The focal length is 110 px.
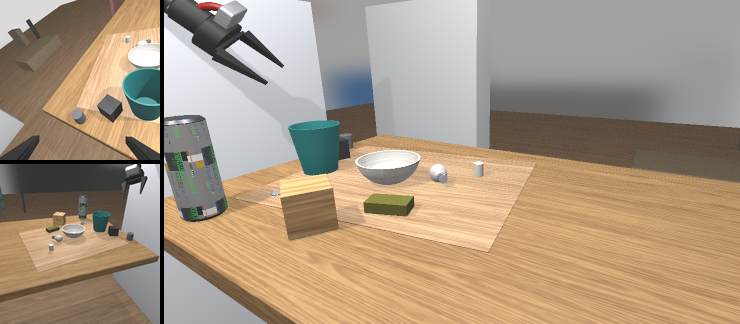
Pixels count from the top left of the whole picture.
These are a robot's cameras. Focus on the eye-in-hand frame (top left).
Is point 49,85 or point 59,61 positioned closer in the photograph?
point 49,85

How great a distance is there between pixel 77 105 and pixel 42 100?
1.127 meters

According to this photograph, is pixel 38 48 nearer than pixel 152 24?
No

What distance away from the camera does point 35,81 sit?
168.9 cm

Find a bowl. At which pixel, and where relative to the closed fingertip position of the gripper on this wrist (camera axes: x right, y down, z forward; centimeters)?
[149, 55], offset (22.0, -12.7, 26.1)

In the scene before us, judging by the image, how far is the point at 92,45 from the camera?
542mm

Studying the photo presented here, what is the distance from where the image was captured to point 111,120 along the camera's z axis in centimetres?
26.2

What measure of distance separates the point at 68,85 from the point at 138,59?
0.823 ft

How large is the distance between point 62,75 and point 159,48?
4.305 feet

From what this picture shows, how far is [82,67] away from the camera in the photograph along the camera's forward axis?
45.1 centimetres

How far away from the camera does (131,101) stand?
201 millimetres

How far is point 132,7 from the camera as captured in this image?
677 mm

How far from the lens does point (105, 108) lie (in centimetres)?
25.3

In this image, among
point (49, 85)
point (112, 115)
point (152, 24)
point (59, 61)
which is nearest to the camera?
point (112, 115)

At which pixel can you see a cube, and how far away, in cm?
[110, 107], 24.9 cm

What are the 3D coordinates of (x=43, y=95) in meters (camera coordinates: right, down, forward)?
(-0.463, 0.201, 1.410)

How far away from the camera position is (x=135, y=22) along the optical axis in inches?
21.52

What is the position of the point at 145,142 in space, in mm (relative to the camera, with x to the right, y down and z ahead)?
(127, 123, 219)

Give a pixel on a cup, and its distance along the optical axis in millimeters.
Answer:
[149,92], 259 millimeters

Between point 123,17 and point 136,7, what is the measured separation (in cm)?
11.5

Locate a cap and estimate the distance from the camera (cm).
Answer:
[78,116], 27.2 cm

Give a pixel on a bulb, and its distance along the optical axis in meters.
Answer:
(143, 42), 0.378 meters
